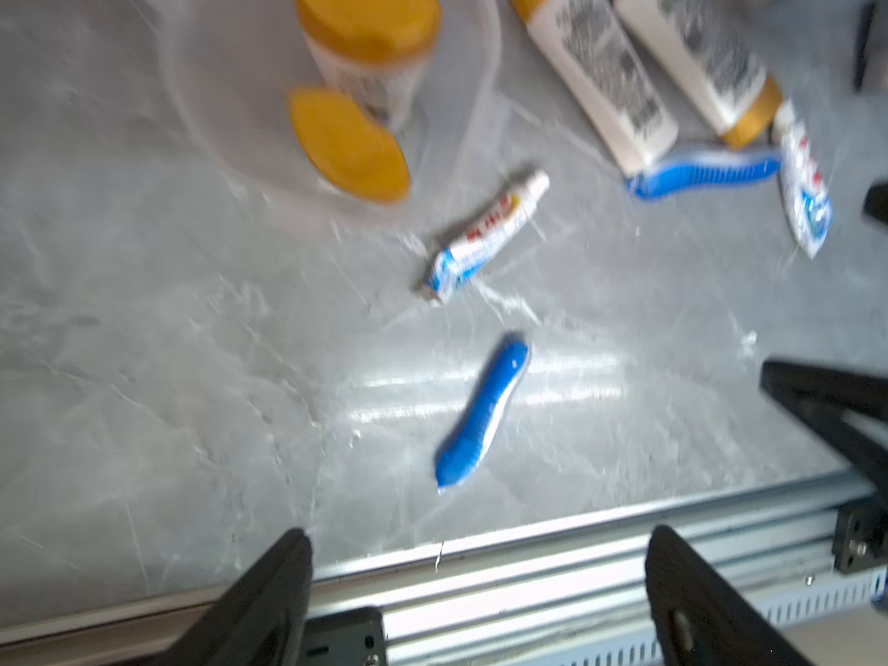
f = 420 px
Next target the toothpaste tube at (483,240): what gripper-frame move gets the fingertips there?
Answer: 0.002 meters to the right, 0.016 meters up and 0.171 meters forward.
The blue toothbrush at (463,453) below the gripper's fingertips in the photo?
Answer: No.
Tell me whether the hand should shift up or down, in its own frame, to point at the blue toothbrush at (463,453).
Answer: Down.
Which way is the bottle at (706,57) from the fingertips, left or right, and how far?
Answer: 0.129 meters to the right.
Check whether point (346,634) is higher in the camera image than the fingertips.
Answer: No.
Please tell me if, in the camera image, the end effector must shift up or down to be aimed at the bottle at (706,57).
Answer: Up.
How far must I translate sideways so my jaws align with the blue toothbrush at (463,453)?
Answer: 0.011 meters to the left.
